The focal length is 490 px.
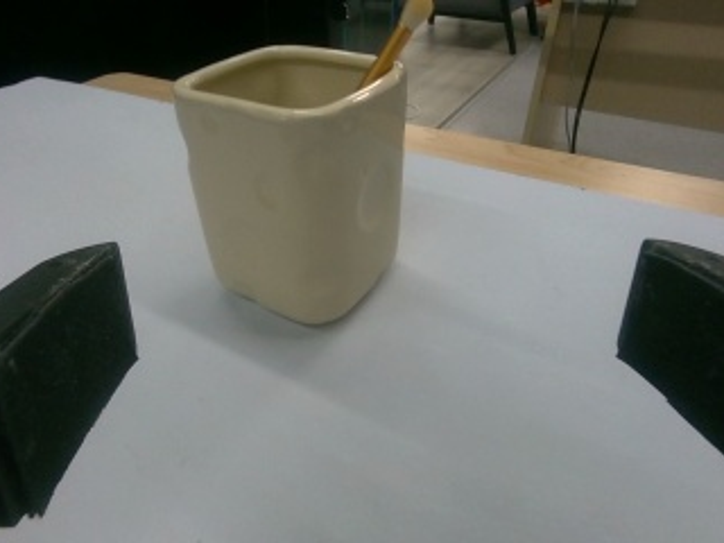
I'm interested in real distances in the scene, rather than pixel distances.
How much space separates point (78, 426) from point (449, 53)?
3537 mm

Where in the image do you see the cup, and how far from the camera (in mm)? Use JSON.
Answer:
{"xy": [295, 184], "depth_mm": 186}

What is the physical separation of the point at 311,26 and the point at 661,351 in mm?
1595

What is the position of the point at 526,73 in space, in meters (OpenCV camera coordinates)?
(0.936, -1.135, 2.847)

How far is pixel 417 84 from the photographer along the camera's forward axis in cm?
273.1

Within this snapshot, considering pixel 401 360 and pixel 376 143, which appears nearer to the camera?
pixel 376 143

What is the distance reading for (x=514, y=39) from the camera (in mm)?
3349

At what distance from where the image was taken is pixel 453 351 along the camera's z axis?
230 millimetres

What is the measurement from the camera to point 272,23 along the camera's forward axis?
1.39 metres

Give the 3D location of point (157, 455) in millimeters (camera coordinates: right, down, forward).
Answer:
(-80, 72, 187)

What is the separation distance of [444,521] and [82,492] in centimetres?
13.1

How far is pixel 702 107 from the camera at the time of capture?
1308 millimetres

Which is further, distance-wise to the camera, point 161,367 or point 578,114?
point 578,114

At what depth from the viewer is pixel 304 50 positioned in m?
0.24

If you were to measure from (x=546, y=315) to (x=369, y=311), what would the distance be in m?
0.09

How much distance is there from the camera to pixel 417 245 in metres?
0.30

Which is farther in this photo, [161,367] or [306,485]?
[161,367]

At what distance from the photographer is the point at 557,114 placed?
1500mm
